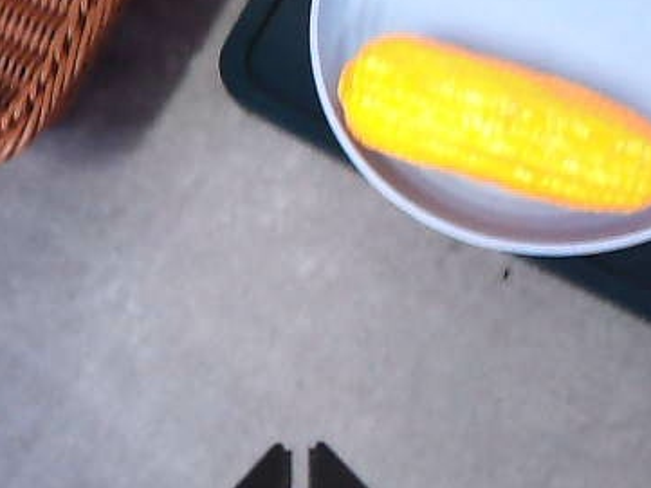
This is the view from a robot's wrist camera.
What's the camera depth reading for the spot at (605, 389)? Use cm.
About 32.8cm.
What is the distance between the camera and the yellow-orange corn near (514, 125)? Use cm.
Somewhere near 31.2cm.
What distance is the flat black tray near (284, 58) from the camera at? Use cm.
The camera is 38.2cm from the flat black tray near (284, 58).
Give the 3D distance separating the flat black tray near (284, 58) and the spot at (186, 242). Use cm.
9.7cm or so.
How far back from the lens is the spot at (186, 242)? Use cm.
About 37.4cm.
What distance separates the spot at (244, 29) from the camera? Use cm.
I'd estimate 38.5cm.
What is the direct line distance between the spot at (605, 389) and the yellow-orange corn near (514, 125)? Use cm.
Looks like 11.2cm.
Which one's further back, the spot at (8, 94) or the spot at (341, 402)?
The spot at (8, 94), by depth.
